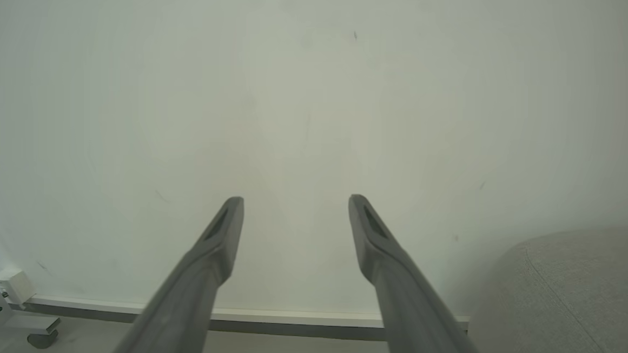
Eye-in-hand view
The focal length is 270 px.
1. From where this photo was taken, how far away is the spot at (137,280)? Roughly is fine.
60 centimeters.
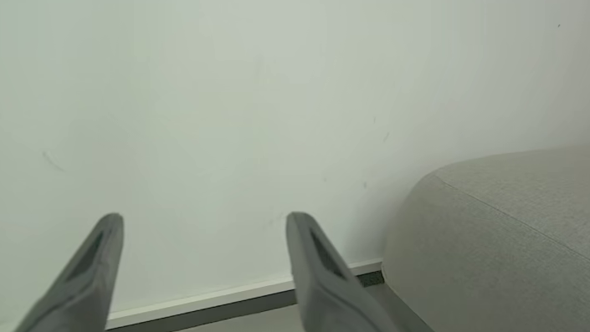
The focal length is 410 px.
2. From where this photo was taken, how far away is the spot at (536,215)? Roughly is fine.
60 centimeters.
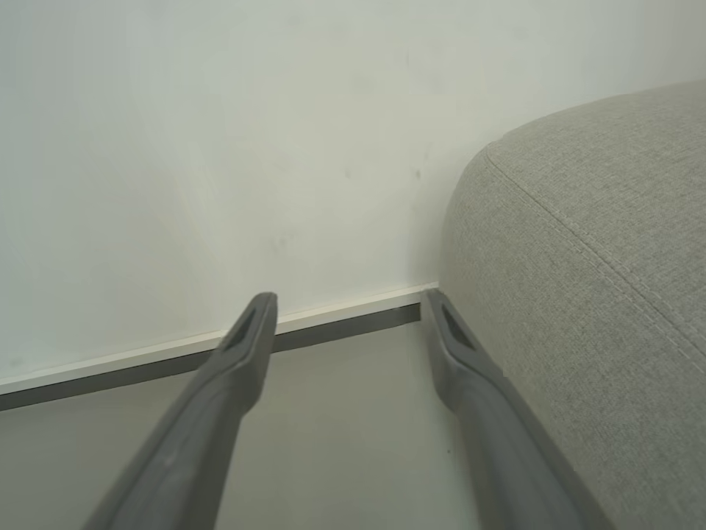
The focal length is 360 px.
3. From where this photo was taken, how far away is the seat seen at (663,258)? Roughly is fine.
15 centimeters.
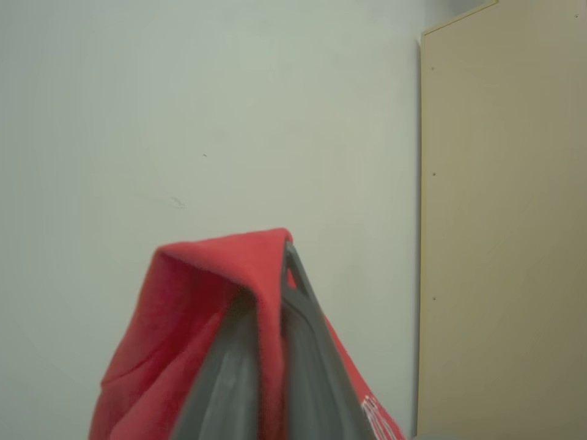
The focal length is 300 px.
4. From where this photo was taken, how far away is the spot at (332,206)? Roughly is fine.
67 centimeters.
